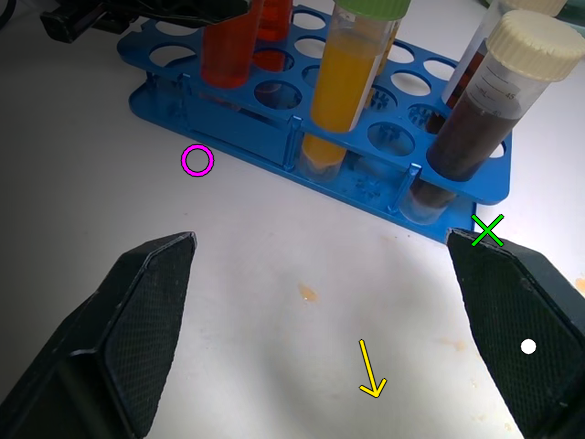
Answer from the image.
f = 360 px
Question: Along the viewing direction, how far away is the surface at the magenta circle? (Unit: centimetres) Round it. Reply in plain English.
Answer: About 24 cm.

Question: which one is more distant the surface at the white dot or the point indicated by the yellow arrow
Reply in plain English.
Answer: The point indicated by the yellow arrow is more distant.

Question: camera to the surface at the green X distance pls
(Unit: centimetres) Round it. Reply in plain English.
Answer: The surface at the green X sits about 23 cm away.

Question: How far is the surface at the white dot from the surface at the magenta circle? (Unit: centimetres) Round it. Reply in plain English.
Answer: That's roughly 21 cm.

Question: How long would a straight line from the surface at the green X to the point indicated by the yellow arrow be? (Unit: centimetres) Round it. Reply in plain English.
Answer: The distance is about 13 cm.

